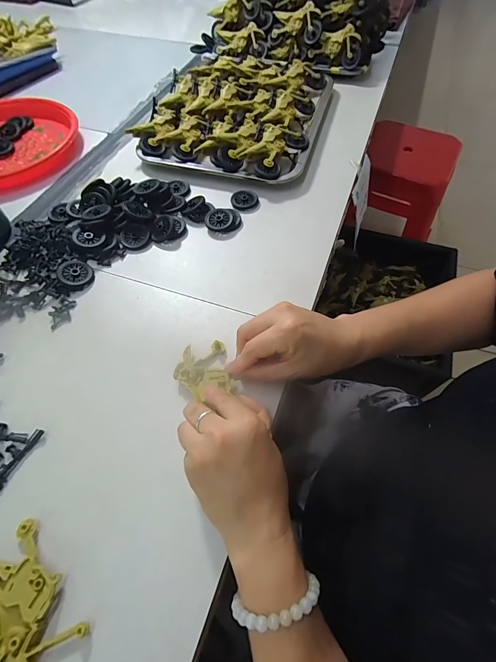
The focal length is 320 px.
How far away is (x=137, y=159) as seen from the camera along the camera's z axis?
1.680 ft

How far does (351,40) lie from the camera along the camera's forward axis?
0.591 m

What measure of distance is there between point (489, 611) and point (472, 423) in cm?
17.5

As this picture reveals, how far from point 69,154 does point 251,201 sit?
31.4 cm

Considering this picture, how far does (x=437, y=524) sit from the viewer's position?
1.174 ft

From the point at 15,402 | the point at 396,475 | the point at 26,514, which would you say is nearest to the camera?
the point at 26,514

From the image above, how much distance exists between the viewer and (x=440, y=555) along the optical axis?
336 millimetres

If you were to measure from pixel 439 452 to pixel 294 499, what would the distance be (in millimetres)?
192

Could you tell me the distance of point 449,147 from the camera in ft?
3.263

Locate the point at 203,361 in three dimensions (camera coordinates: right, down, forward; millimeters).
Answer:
(-43, 30, 325)

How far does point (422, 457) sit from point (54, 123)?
793 millimetres

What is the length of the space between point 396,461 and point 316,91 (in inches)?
25.52

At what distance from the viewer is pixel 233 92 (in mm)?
549

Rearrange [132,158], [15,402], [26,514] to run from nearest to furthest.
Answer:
[26,514], [15,402], [132,158]

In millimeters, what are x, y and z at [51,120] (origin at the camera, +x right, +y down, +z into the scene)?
(-352, -379, 587)

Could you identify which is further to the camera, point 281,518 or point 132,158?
point 132,158

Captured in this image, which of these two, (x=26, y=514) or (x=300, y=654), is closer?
(x=300, y=654)

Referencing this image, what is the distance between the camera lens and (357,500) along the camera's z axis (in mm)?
403

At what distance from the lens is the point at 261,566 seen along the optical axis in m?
0.216

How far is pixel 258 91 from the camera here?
1.829 ft

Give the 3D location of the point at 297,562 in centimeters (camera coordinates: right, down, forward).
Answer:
(3.3, 15.2, 21.8)

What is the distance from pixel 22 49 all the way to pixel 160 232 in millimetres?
608

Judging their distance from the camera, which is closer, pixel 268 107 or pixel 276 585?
pixel 276 585
